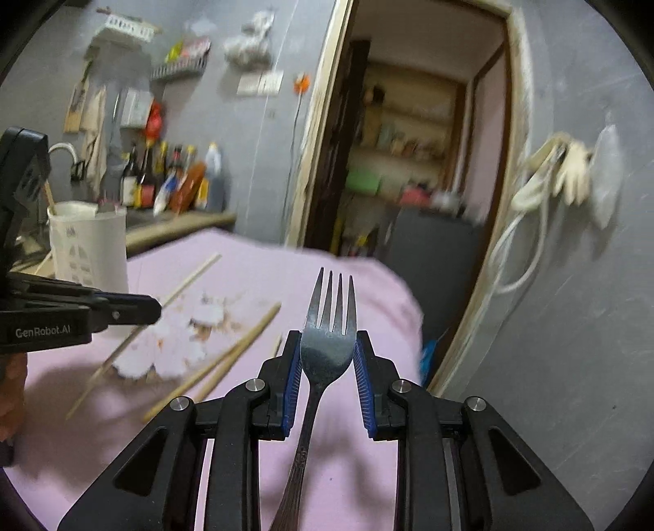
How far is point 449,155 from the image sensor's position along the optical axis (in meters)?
1.673

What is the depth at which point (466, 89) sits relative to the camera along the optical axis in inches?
55.33

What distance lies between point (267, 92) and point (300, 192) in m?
0.398

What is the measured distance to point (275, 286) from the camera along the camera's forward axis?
0.380m

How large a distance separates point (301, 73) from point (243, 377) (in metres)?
0.897

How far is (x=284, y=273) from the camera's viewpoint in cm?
42.9

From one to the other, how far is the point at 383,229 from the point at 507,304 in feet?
2.733

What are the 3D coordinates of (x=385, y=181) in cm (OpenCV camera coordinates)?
(49.6, -74.2, 192.4)

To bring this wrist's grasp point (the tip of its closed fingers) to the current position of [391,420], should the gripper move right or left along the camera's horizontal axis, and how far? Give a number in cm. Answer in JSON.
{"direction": "right", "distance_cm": 1.9}

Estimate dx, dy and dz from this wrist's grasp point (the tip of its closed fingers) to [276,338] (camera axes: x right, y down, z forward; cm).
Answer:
(-5.5, 3.7, 13.9)

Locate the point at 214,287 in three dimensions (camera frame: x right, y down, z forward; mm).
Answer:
(-159, 22, 341)

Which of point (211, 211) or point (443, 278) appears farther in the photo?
point (443, 278)

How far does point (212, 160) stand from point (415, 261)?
960 millimetres

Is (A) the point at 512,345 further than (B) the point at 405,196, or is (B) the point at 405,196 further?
(B) the point at 405,196

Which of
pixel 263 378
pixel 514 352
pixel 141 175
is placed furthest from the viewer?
pixel 141 175

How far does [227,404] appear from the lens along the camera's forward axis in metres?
0.066

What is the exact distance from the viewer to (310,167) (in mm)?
778

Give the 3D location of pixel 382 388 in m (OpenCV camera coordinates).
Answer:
(0.020, 0.040, 0.079)

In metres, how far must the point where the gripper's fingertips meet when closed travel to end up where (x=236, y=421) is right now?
0.075

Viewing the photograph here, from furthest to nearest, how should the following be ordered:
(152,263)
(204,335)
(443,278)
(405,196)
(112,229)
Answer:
(405,196) → (443,278) → (152,263) → (204,335) → (112,229)

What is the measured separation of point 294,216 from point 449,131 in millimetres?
1680

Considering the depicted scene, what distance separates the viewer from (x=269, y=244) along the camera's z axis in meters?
0.877

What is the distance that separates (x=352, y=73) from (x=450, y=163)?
1.010 meters

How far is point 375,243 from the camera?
1.690 meters

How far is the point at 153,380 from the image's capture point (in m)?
0.168

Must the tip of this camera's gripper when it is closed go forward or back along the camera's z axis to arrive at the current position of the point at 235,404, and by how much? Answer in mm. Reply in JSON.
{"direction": "back", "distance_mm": 62}

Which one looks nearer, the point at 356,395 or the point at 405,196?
the point at 356,395
